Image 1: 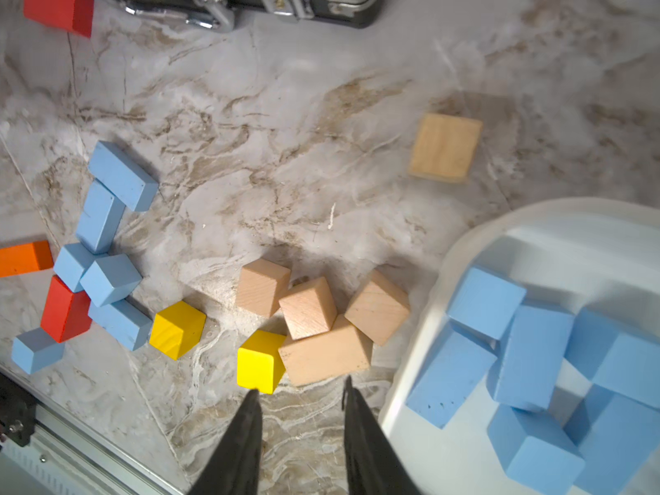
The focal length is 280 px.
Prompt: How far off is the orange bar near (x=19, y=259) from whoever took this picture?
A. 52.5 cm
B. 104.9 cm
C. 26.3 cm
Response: C. 26.3 cm

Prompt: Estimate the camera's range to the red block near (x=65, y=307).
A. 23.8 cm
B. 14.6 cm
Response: A. 23.8 cm

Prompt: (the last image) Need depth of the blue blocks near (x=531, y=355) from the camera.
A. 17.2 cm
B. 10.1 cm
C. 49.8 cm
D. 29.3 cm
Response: A. 17.2 cm

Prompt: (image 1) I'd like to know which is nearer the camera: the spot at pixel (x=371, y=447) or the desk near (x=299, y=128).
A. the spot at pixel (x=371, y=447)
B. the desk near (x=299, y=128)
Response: A. the spot at pixel (x=371, y=447)

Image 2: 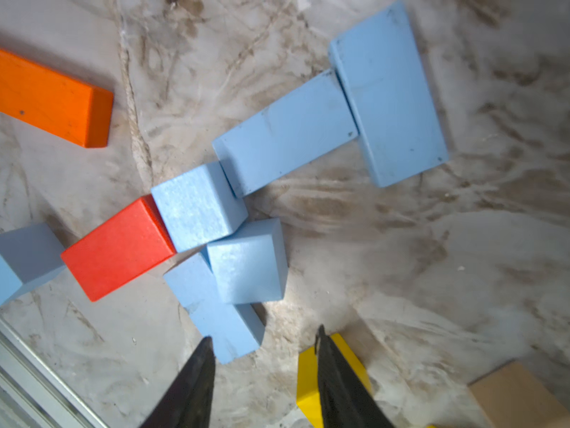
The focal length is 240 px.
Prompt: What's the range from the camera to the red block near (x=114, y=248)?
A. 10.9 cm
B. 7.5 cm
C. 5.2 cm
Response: A. 10.9 cm

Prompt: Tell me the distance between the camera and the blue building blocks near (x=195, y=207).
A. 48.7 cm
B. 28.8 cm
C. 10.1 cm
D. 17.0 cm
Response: C. 10.1 cm

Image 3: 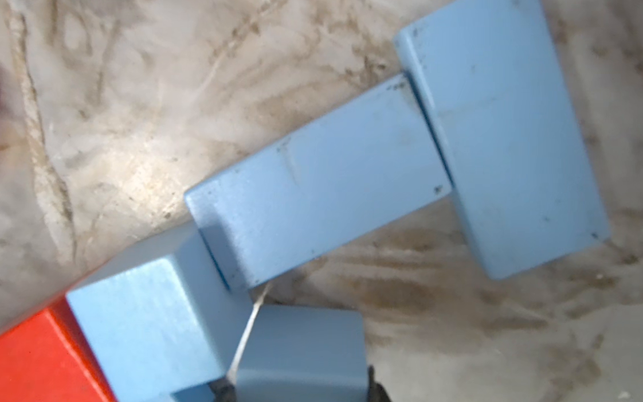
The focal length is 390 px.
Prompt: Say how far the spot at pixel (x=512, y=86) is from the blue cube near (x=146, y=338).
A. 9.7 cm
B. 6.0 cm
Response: A. 9.7 cm

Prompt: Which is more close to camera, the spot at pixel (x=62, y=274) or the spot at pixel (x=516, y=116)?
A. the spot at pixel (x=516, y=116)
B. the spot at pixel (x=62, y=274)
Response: A. the spot at pixel (x=516, y=116)

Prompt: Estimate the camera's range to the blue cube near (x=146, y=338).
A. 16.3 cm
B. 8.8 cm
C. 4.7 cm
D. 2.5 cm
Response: B. 8.8 cm

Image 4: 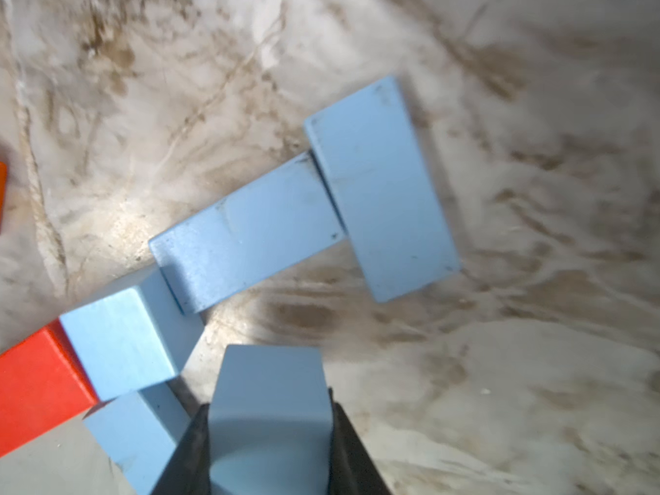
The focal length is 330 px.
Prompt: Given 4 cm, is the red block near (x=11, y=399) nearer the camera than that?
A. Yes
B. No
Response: B. No

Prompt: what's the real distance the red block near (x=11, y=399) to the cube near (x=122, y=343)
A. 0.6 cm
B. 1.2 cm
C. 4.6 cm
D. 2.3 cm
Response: C. 4.6 cm

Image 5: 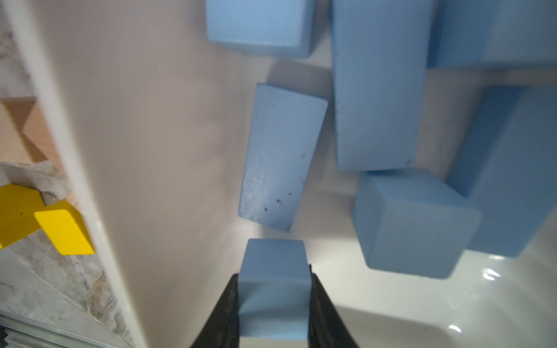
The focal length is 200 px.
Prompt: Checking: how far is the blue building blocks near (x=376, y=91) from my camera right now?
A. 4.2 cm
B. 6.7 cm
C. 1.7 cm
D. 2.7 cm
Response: B. 6.7 cm

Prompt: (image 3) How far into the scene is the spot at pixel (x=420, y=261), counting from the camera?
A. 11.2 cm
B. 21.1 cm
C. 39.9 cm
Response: A. 11.2 cm

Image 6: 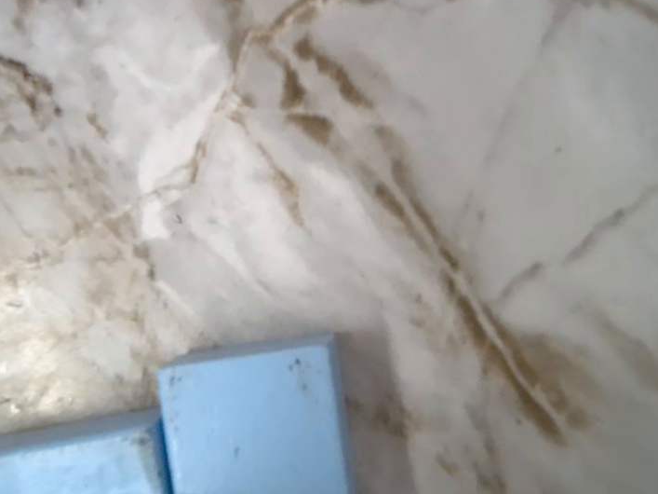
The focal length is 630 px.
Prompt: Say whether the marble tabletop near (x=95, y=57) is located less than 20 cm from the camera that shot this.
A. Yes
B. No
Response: A. Yes

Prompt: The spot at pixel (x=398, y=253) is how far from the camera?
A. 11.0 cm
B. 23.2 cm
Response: A. 11.0 cm

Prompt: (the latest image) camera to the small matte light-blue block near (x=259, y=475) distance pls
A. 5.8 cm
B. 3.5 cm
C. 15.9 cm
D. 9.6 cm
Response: D. 9.6 cm

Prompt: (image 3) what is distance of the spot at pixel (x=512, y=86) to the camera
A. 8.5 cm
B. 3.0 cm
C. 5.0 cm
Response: A. 8.5 cm

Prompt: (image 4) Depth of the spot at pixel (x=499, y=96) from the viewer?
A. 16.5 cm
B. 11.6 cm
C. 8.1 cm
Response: B. 11.6 cm

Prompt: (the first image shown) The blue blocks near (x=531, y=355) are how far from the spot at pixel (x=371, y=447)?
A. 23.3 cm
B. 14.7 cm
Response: B. 14.7 cm

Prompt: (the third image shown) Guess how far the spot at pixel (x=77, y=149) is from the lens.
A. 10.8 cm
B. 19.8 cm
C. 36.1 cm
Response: A. 10.8 cm

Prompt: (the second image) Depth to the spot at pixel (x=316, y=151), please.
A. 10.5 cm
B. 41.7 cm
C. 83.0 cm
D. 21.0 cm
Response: A. 10.5 cm

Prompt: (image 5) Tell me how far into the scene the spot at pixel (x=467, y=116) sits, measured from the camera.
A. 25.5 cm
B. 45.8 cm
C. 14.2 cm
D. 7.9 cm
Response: D. 7.9 cm

